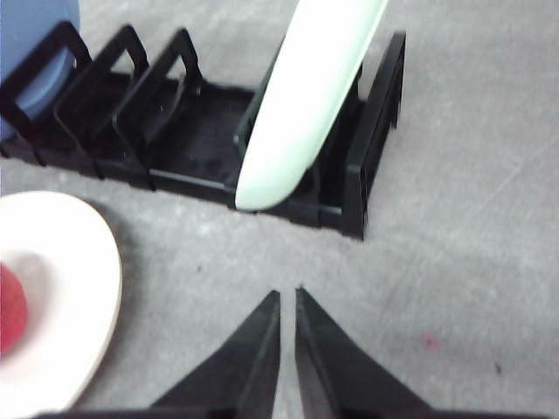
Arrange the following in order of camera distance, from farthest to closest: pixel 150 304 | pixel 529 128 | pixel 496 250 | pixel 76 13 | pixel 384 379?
pixel 76 13
pixel 529 128
pixel 150 304
pixel 496 250
pixel 384 379

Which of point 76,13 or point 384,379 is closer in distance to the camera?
point 384,379

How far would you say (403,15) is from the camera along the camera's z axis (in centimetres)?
40.0

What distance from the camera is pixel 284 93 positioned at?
6.08 inches

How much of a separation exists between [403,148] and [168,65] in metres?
0.196

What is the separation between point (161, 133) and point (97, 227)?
9.1cm

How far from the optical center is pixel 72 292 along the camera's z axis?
0.293m

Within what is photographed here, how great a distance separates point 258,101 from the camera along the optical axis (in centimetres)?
26.0

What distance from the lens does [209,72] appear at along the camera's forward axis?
40.4 cm

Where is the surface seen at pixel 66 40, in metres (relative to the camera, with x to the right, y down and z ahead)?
(-0.202, -0.154, 0.364)

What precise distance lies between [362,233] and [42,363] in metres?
0.233

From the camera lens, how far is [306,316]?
0.105m

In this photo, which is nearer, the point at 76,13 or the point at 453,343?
the point at 453,343

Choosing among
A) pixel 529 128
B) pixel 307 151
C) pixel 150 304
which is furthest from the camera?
pixel 529 128

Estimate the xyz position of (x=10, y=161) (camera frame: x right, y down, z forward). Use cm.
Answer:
(-26.8, -4.5, 38.3)

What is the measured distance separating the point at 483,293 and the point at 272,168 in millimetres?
156

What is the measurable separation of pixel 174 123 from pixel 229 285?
6.24 inches

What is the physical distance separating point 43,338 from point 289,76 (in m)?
0.255

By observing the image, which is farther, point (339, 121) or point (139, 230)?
point (139, 230)

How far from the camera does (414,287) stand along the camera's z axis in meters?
0.251

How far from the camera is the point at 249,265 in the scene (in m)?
0.279

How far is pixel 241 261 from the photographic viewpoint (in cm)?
28.2

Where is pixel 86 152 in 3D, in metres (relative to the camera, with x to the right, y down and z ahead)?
(-0.165, -0.046, 0.326)
